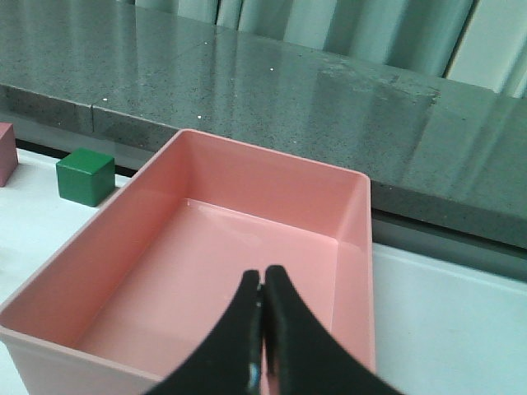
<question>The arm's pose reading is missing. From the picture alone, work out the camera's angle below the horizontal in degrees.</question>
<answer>~34°</answer>
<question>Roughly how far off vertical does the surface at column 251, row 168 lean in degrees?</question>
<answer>~1°</answer>
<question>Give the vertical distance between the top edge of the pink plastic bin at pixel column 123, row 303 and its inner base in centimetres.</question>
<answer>~10 centimetres</answer>
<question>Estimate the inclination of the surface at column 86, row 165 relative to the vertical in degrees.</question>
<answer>~88°</answer>
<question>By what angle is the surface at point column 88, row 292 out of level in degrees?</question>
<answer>~86°</answer>
